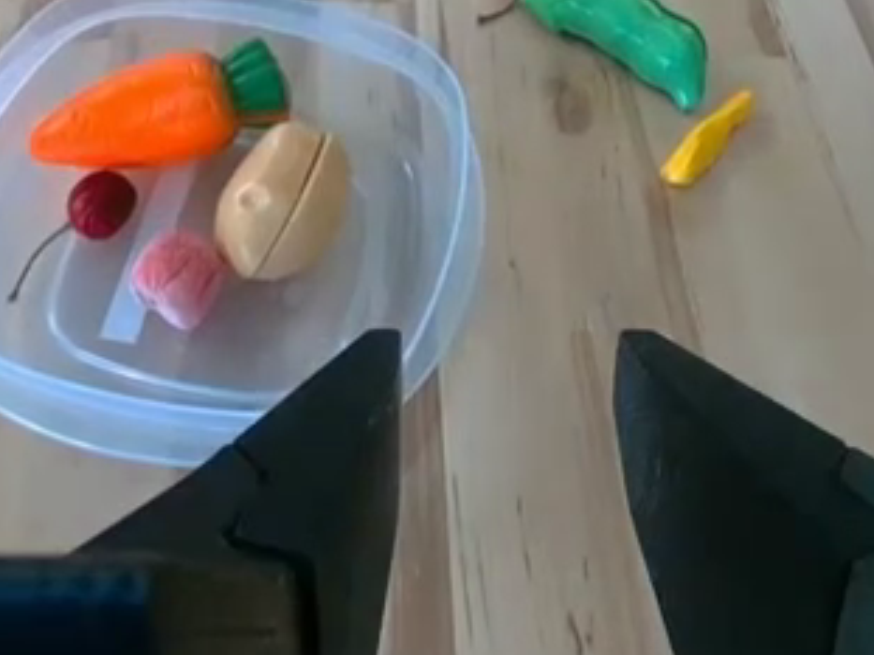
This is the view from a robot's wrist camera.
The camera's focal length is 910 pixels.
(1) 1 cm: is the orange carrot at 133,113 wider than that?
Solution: Yep.
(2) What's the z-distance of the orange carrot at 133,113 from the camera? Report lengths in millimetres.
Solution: 304 mm.
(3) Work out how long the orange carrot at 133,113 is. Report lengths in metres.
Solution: 0.087 m.
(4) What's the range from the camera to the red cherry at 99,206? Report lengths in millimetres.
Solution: 302 mm.
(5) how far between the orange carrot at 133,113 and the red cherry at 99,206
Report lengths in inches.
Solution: 1.3 in.
